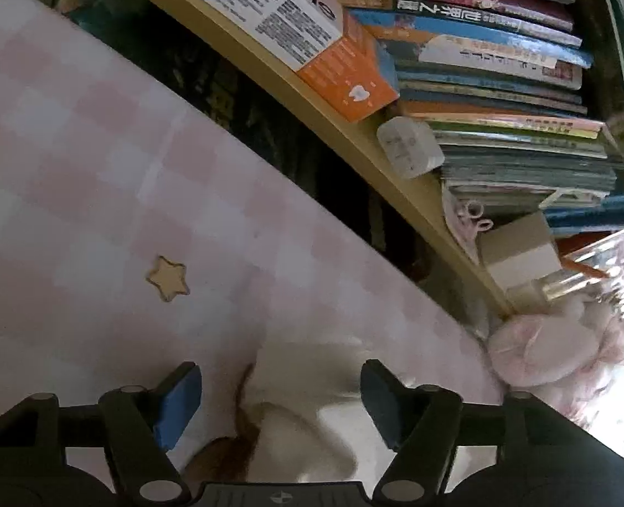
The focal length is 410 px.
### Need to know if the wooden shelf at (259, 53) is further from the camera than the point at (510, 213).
No

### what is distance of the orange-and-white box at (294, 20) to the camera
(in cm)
It's roughly 21.0 cm from the lens.

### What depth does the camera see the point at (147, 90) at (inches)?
Somewhere near 7.8 in.

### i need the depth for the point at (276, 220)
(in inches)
Roughly 9.5 in from the viewpoint.

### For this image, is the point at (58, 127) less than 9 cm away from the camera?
No

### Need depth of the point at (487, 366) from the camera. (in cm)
Its depth is about 42.2 cm.

